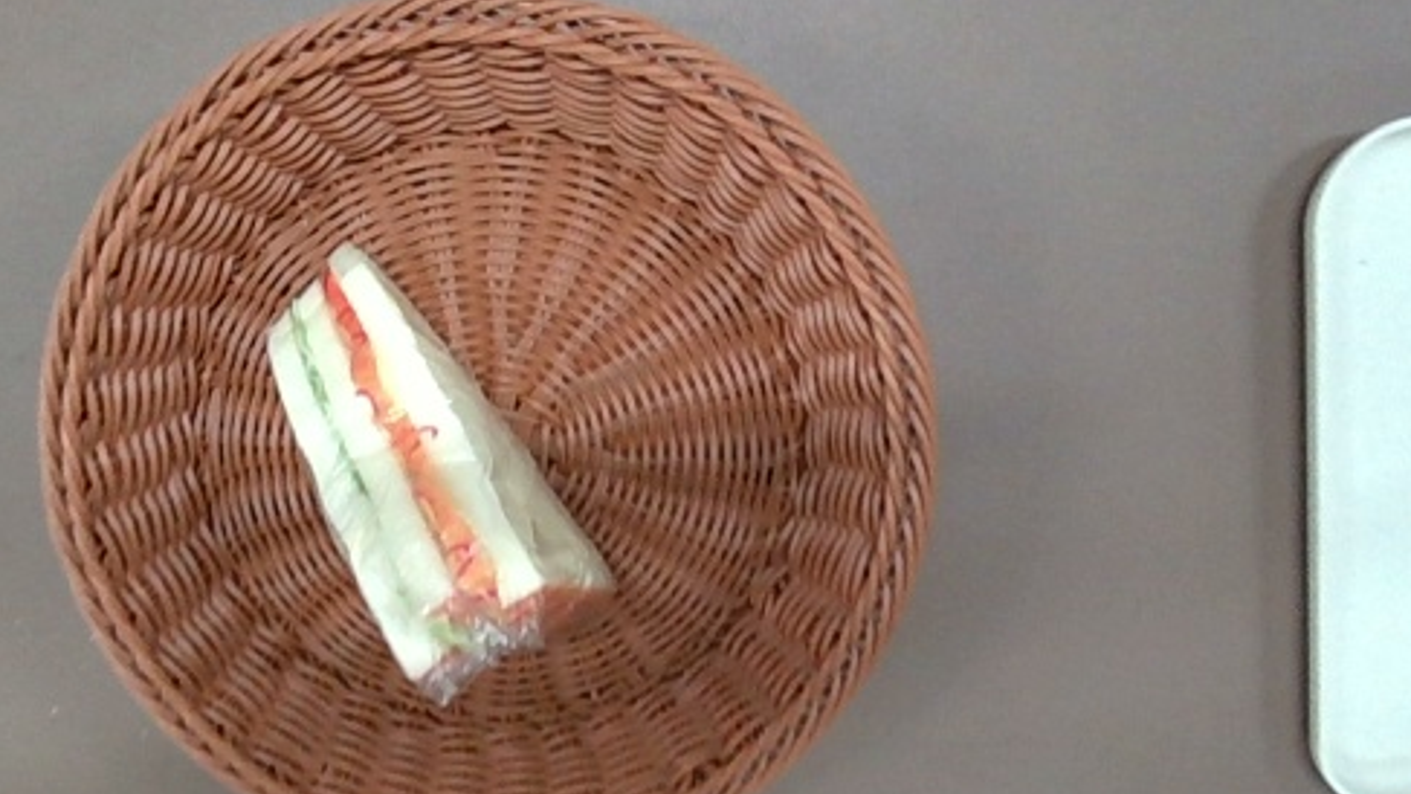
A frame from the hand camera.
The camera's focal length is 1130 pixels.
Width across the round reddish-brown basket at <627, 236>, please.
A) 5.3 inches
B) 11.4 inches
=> B
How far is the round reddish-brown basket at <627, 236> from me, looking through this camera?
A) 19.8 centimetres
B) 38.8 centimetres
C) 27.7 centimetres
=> B
